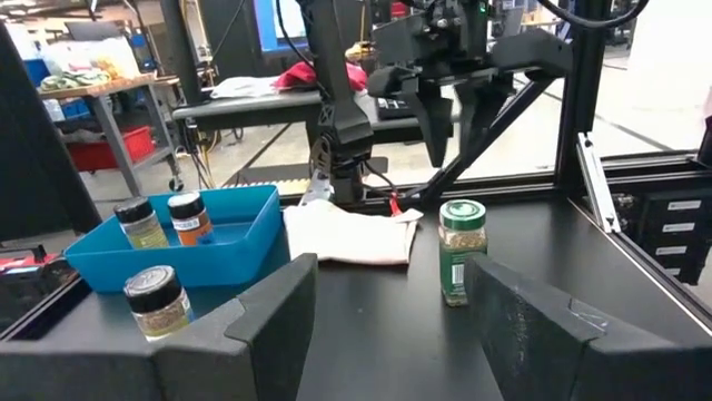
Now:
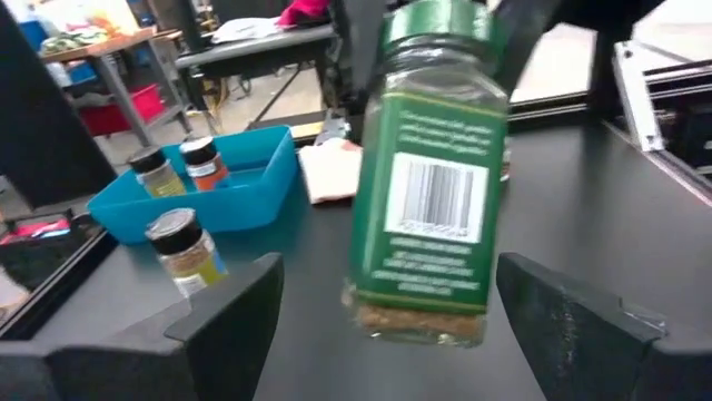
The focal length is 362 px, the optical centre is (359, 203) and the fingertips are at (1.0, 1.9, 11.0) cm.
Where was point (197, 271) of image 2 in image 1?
[170, 330]
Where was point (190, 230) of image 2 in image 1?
[169, 288]
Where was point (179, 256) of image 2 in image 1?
[155, 315]
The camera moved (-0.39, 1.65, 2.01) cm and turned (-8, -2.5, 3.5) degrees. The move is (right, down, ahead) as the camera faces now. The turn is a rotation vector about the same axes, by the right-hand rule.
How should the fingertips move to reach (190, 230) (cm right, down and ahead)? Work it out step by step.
In image 1: (169, 288)
Lens distortion: small, but the point shifts too little to triangulate reliably
Depth ≈ 31.0 cm
Right of the camera = (x − centre x) × depth ÷ focal length = (190 − 359) × 31.0 ÷ 362 = -14.5 cm
Down from the camera = (y − centre y) × depth ÷ focal length = (230 − 203) × 31.0 ÷ 362 = 2.3 cm
Offset = (right, down, depth) − fingertips = (-14.5, 2.3, 31.0) − (1.0, 1.9, 11.0) = (-15.5, 0.4, 20.0) cm
Between the fingers? no
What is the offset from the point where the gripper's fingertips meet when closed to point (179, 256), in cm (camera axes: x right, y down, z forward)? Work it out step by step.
In image 1: (155, 315)
Lens distortion: small
Corrected for the turn = (155, 315) rotated by (8, 2.5, -3.5) degrees = (187, 271)
Shift in y = 271 − 256 = 15 px
Pixels from centre = 271 − 203 = 68 px
Depth = (focal length × move down − pixels from centre × move ahead) ÷ shift = (362 × 1.65 − 68 × 2.01) ÷ 15 = (597.3 − 136.68) ÷ 15 = 460.62 ÷ 15 = 30.7 cm
Right of the camera = (x − centre x) × depth ÷ focal length = (179 − 359) × 30.7 ÷ 362 = -15.3 cm
Down from the camera = (y − centre y) × depth ÷ focal length = (256 − 203) × 30.7 ÷ 362 = 4.5 cm
Offset = (right, down, depth) − fingertips = (-15.3, 4.5, 30.7) − (1.0, 1.9, 11.0) = (-16.3, 2.6, 19.7) cm
Between the fingers? no
